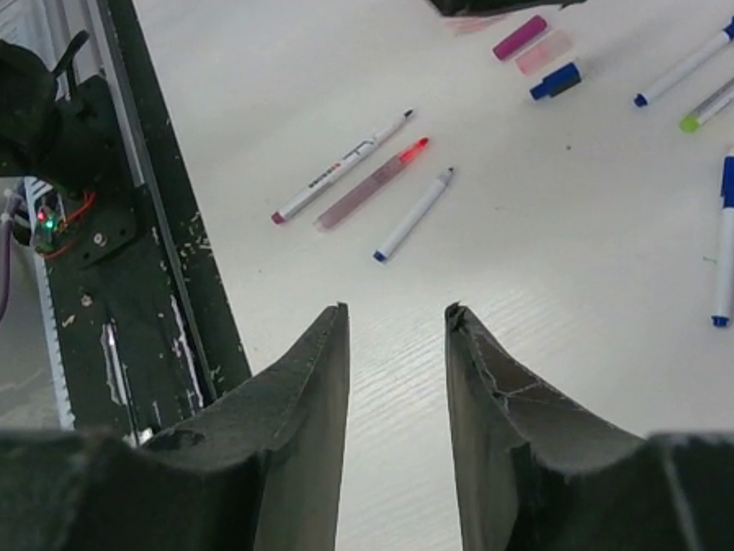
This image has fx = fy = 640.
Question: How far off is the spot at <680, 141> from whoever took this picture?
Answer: 39.3 cm

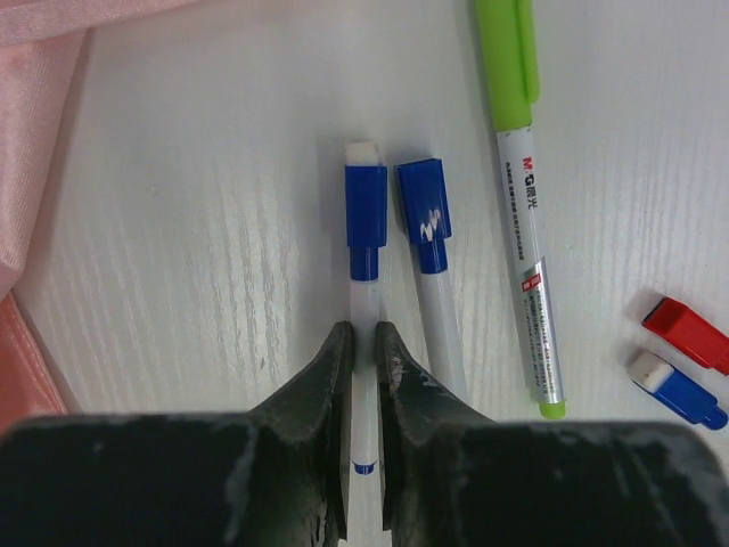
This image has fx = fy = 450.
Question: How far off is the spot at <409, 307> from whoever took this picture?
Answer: 14.9 cm

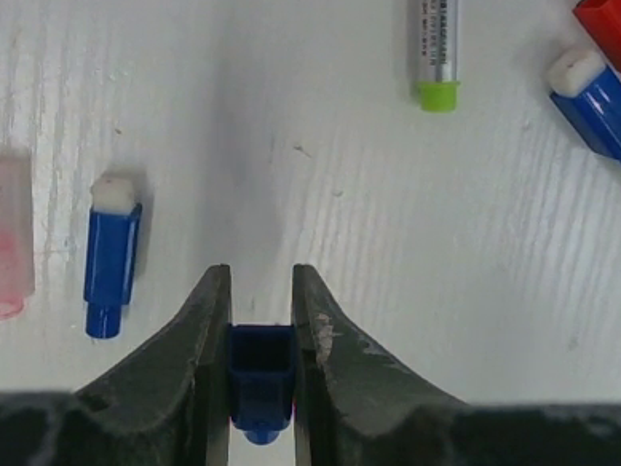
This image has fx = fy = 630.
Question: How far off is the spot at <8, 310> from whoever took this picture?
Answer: 15.4 cm

